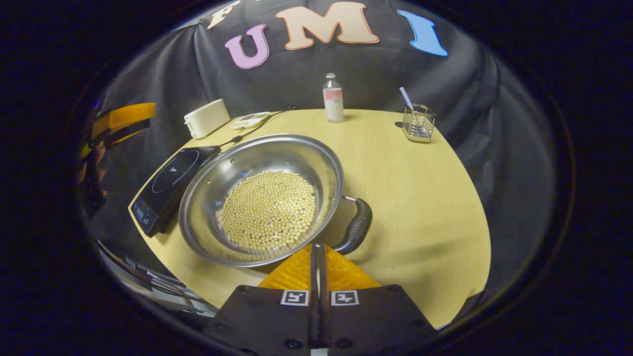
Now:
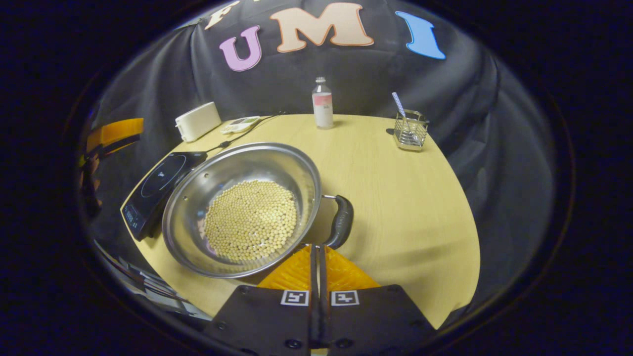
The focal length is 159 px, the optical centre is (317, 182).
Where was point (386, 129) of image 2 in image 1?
[395, 123]
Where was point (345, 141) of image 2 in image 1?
[357, 134]
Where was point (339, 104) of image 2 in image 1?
[348, 99]
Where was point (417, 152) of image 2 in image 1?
[426, 143]
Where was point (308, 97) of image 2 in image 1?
[318, 92]
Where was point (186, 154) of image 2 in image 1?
[198, 149]
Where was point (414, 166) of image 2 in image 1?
[423, 157]
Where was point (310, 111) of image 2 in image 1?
[321, 105]
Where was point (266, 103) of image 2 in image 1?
[276, 99]
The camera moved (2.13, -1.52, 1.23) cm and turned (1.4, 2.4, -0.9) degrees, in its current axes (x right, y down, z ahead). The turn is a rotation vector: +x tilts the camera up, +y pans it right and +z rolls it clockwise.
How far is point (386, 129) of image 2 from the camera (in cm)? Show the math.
In image 1: (395, 123)
Lens distortion: too large to triangulate
Estimated depth ≈ 48.1 cm
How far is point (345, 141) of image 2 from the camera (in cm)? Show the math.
In image 1: (357, 134)
Lens distortion: too large to triangulate
Estimated depth ≈ 43.7 cm
